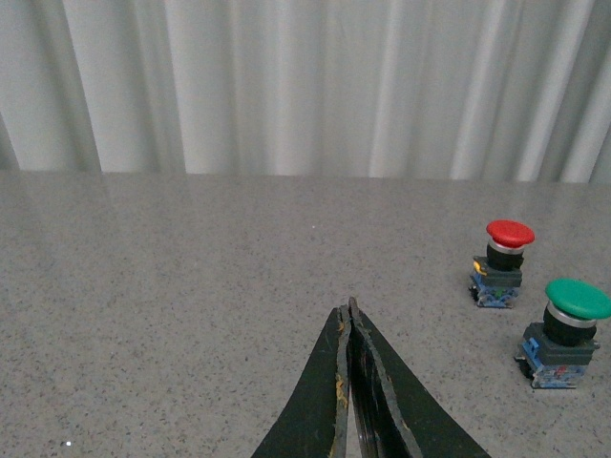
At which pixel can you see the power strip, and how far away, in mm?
I can't see the power strip here.

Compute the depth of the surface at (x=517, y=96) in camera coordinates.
603 millimeters

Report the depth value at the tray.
The camera can't see the tray from here.

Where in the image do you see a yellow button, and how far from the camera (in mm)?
I can't answer that: there isn't a yellow button in the photo.

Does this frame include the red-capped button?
Yes

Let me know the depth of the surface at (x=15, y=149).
646 millimeters

